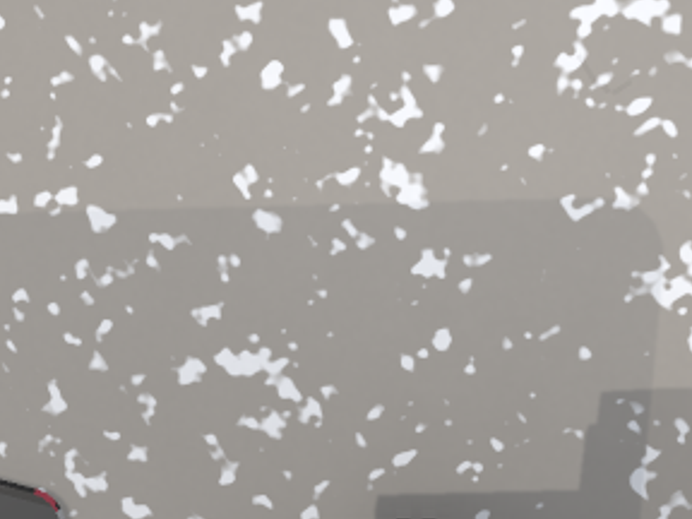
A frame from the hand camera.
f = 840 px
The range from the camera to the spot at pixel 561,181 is 6.8cm.
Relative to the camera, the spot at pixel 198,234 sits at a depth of 7.5cm.
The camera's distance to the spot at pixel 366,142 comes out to 7.0cm.
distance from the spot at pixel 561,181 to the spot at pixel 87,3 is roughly 4.2cm
